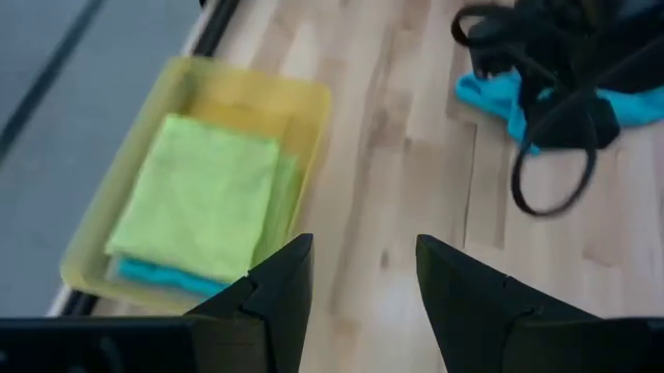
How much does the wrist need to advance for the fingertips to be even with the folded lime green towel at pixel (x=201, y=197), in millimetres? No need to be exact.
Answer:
207 mm
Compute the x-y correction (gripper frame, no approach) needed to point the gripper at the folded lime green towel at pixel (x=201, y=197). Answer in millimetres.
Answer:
left: 140 mm, down: 63 mm
